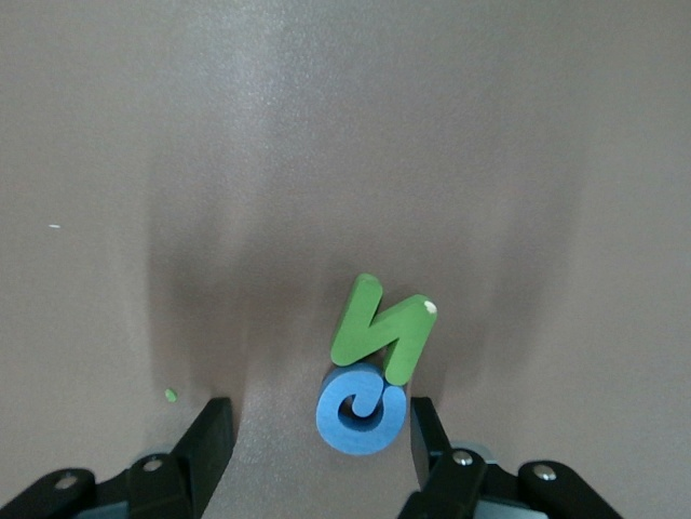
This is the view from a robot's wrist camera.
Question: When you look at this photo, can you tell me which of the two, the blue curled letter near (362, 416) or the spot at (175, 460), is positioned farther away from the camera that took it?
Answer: blue curled letter near (362, 416)

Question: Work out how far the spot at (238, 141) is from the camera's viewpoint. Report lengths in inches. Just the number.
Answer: 5.4

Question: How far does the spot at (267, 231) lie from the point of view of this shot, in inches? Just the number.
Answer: 5.6

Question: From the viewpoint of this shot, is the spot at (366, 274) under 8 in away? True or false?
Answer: true

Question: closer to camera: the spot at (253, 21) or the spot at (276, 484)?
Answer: spot at (253, 21)

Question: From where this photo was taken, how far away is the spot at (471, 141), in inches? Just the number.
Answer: 5.6

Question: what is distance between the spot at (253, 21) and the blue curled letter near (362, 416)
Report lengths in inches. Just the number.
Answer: 5.4

